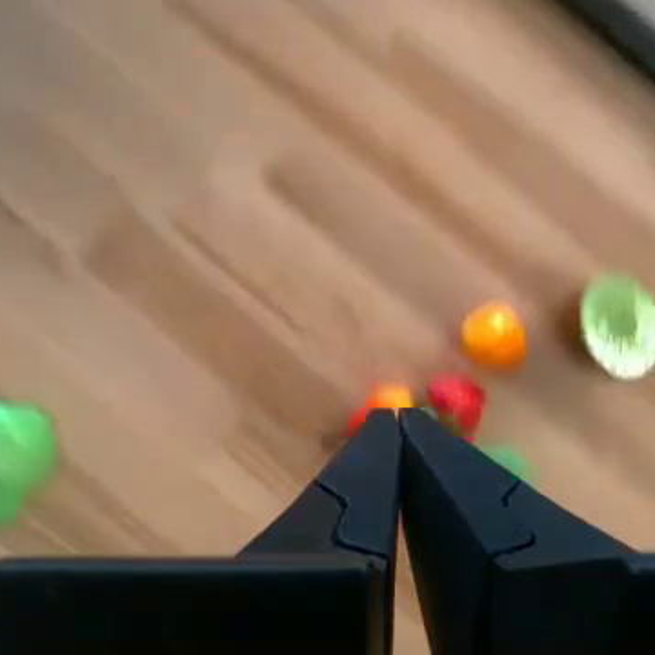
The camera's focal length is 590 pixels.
Suppose the planner mirrors the frame horizontally. Which side, right or left, holds the orange fruit near (492,326)?
A. right
B. left
B. left

Is there more horizontal room between the red strawberry near (455,397) and the left edge of the photo than between it and the right edge?
A. no
B. yes
B. yes

Hooking the red strawberry near (455,397) and towing it rightward across the picture would take it which way, toward the centre or away from the centre?
A. toward the centre
B. away from the centre
B. away from the centre

